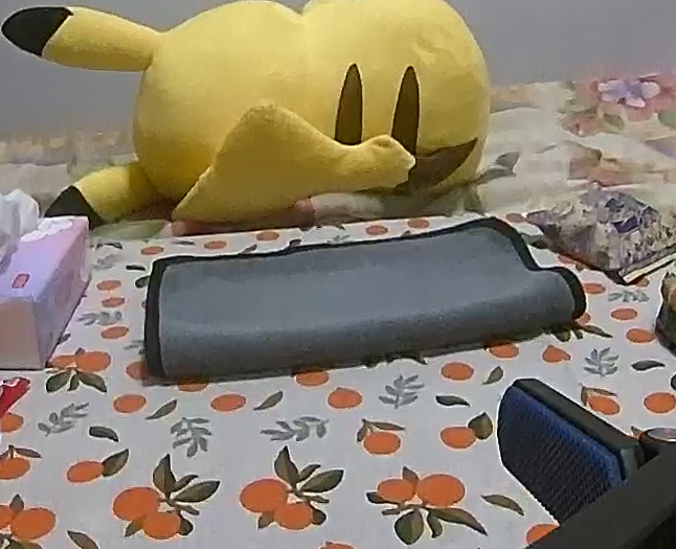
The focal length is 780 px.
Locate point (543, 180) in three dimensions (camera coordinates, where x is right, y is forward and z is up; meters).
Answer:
(0.242, 0.889, 0.106)

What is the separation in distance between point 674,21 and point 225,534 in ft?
6.645

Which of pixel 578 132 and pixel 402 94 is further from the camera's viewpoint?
pixel 578 132

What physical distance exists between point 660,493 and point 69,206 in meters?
0.782

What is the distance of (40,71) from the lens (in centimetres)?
173.3

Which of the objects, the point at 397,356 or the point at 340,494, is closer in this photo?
the point at 340,494

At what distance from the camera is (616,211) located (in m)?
0.657

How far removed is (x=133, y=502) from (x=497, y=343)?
0.869ft

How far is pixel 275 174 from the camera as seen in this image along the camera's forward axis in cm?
72.5

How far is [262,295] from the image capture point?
22.43 inches

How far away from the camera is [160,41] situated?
77.6 cm

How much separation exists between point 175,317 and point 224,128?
0.268m

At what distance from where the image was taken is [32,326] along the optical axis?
48.5cm

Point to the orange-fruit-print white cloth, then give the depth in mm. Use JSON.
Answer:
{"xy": [247, 487], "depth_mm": 393}

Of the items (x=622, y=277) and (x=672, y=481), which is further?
(x=622, y=277)

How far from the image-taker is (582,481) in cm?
11.4

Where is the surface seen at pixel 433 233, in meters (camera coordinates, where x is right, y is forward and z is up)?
(0.084, 0.682, 0.035)

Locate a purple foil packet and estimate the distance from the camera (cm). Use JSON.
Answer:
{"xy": [613, 226], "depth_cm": 63.4}

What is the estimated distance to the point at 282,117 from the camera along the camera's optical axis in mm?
692

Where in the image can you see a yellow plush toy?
[299, 100]

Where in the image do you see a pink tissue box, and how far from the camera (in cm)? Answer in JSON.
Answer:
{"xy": [6, 299], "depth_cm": 47.7}
